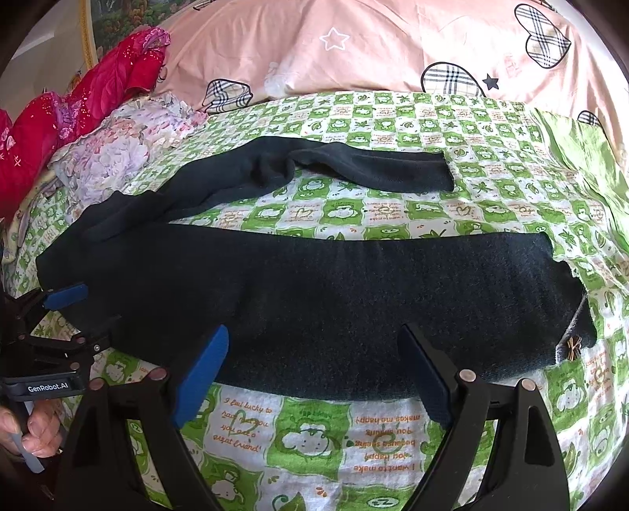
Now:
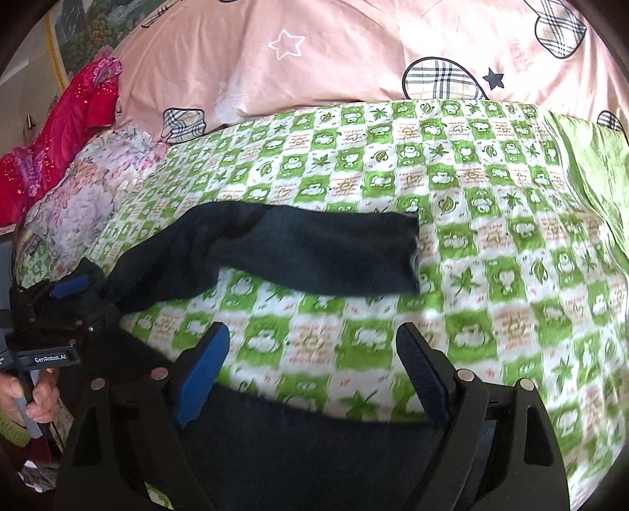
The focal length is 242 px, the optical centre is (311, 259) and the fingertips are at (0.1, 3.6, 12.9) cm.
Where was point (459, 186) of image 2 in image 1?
[467, 144]
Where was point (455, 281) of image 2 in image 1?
[475, 187]
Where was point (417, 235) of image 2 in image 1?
[444, 161]
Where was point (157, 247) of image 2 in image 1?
[220, 163]
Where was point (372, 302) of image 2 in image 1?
[421, 194]
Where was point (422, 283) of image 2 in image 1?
[454, 186]
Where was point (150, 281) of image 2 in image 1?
[207, 191]
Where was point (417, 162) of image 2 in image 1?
[435, 130]
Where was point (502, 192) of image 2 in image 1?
[498, 149]
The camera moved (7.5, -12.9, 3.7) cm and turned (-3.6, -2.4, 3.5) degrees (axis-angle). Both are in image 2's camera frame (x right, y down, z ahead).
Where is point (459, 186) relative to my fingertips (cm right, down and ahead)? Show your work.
Same point in image 1: (467, 144)
Lens distortion: too large to triangulate
Depth by eye ≈ 23.2 cm
Right of the camera ≈ 17.0 cm
Down from the camera ≈ -8.4 cm
Offset = (right, down, depth) - fingertips = (17.0, -8.4, 23.2) - (0.1, 3.6, 12.9) = (16.9, -12.0, 10.3) cm
Would closing now pinch that exact spot? no
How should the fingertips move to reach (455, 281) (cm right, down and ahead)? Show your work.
Same point in image 1: (475, 187)
Lens distortion: too large to triangulate
Depth by eye ≈ 17.5 cm
Right of the camera ≈ 11.9 cm
Down from the camera ≈ 1.9 cm
Offset = (right, down, depth) - fingertips = (11.9, 1.9, 17.5) - (0.1, 3.6, 12.9) = (11.8, -1.7, 4.6) cm
Would closing now pinch that exact spot? no
